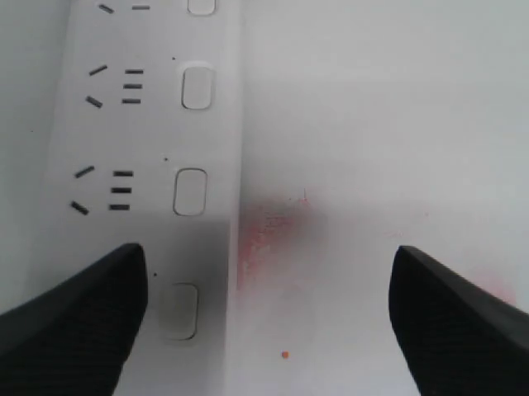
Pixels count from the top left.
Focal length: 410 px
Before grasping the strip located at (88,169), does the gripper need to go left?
Yep

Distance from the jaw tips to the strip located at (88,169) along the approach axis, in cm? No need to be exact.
4

